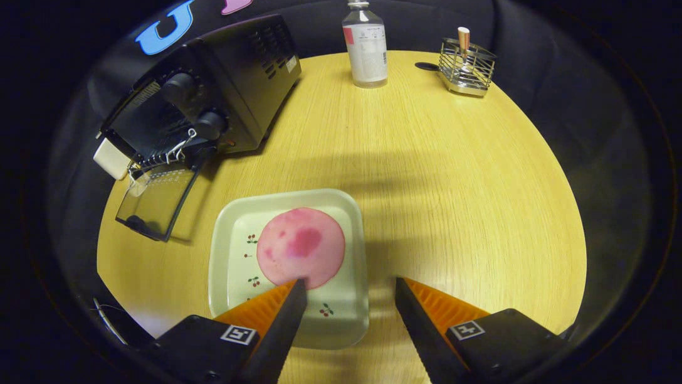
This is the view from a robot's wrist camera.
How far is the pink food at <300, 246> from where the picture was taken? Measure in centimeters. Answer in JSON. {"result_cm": 18.7}
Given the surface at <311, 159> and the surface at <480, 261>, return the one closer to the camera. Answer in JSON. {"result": "surface at <480, 261>"}
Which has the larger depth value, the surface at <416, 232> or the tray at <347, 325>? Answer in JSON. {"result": "surface at <416, 232>"}
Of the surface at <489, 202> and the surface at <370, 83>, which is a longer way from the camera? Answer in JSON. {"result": "surface at <370, 83>"}
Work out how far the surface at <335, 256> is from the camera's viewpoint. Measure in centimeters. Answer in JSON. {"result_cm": 17.8}
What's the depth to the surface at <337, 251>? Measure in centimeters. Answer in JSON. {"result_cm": 18.0}
